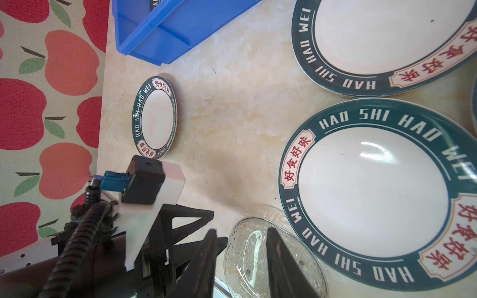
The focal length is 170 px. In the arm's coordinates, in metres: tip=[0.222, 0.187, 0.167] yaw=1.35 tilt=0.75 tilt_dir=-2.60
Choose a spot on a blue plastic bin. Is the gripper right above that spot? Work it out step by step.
Blue plastic bin: at (156, 35)
Spot straight below the gripper: (300, 189)
Offset right in the image ≈ -0.220 m
Offset up in the image ≈ 0.235 m
Image right, in the arm's axes = (cos(yaw), sin(yaw)) = (cos(1.35), sin(1.35)) = (0.219, 0.976)
Image up, in the arm's axes = (-sin(yaw), cos(yaw)) = (-0.976, 0.219)
Move = offset right * image right + offset up * image up = -0.220 * (0.219, 0.976) + 0.235 * (-0.976, 0.219) = (-0.278, -0.163) m
Target = tip + move = (0.222, 0.187) + (-0.278, -0.163) = (-0.056, 0.024) m
Length of the move = sqrt((-0.278)^2 + (-0.163)^2) = 0.322 m
Lined up (within 0.02 m)? 0.322 >= 0.02, so no
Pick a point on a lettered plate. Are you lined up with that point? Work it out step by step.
Lettered plate: at (378, 175)
Spot straight below the gripper: (300, 189)
Offset right in the image ≈ 0.080 m
Offset up in the image ≈ 0.021 m
Image right, in the arm's axes = (cos(yaw), sin(yaw)) = (cos(1.35), sin(1.35)) = (0.219, 0.976)
Image up, in the arm's axes = (-sin(yaw), cos(yaw)) = (-0.976, 0.219)
Move = offset right * image right + offset up * image up = 0.080 * (0.219, 0.976) + 0.021 * (-0.976, 0.219) = (-0.003, 0.083) m
Target = tip + move = (0.222, 0.187) + (-0.003, 0.083) = (0.219, 0.270) m
Length of the move = sqrt((-0.003)^2 + 0.083^2) = 0.083 m
Lined up (within 0.02 m)? 0.083 >= 0.02, so no
